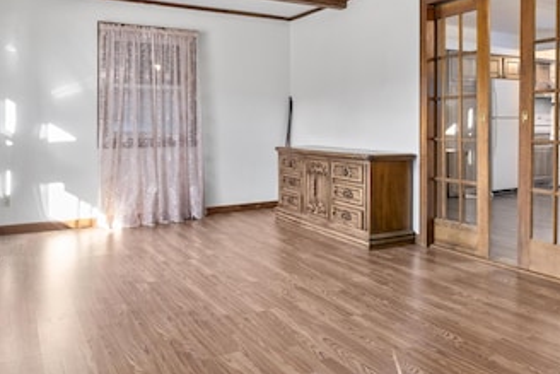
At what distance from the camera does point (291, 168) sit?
5.90m

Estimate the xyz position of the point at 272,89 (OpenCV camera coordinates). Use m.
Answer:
(-0.08, -1.29, 6.96)

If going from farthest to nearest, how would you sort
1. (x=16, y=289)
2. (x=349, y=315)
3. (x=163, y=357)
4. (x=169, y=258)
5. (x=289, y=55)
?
(x=289, y=55), (x=169, y=258), (x=16, y=289), (x=349, y=315), (x=163, y=357)

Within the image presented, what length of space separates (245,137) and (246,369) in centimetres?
468

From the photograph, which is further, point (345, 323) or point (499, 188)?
point (499, 188)

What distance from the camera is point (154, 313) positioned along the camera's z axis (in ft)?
10.3

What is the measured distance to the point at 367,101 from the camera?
18.0 ft

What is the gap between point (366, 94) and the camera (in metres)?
5.49

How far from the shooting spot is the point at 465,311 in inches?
120

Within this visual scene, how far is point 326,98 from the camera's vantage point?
244 inches

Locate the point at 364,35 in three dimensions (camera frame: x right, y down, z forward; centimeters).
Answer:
(91, -161, 550)

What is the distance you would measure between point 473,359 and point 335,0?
4354 mm

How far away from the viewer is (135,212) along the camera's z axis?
6.04 m

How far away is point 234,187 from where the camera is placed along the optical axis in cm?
680

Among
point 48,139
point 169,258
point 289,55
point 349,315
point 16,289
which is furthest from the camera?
point 289,55

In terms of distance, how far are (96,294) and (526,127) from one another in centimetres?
317

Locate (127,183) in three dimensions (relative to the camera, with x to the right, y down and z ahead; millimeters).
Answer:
(-1665, -45, 6012)

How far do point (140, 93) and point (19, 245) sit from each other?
79.4 inches

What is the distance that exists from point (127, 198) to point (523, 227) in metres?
4.12

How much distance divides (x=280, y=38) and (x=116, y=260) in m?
3.84

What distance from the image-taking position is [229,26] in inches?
260

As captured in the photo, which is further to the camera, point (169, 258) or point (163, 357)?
point (169, 258)

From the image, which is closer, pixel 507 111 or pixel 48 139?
pixel 48 139
